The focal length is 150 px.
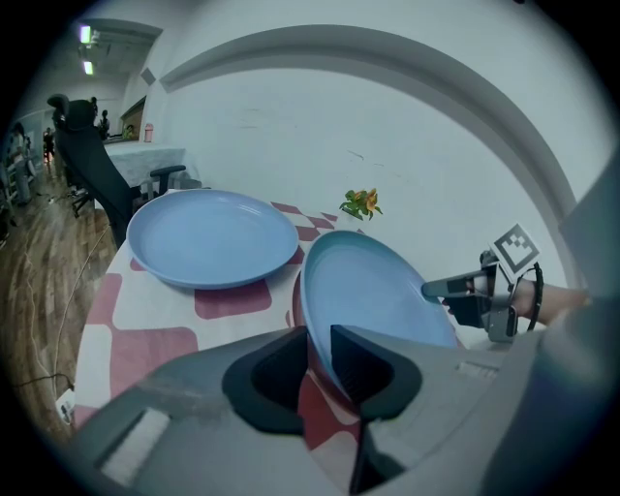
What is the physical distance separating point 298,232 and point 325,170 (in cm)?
41.9

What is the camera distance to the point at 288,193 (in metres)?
0.696

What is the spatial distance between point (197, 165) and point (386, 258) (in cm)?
138.4

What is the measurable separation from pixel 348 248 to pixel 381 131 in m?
0.570

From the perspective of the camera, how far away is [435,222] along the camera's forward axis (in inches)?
19.58

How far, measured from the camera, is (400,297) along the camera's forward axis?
7.95 inches

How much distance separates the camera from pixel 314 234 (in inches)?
13.48

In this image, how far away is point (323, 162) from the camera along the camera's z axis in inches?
22.80

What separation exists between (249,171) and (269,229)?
681 mm

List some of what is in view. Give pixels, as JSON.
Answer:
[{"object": "black office chair", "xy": [91, 160]}]

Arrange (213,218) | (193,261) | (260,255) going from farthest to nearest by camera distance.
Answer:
1. (213,218)
2. (260,255)
3. (193,261)

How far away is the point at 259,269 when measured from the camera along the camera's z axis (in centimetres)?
18.2

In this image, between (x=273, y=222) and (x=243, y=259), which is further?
(x=273, y=222)

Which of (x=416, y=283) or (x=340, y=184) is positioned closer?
(x=416, y=283)

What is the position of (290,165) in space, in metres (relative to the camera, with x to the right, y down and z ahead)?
(-0.112, -0.412, 0.635)

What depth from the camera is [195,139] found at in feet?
2.539

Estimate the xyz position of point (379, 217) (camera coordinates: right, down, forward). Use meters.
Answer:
(0.280, -0.143, 0.581)

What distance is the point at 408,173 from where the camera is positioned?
475 millimetres
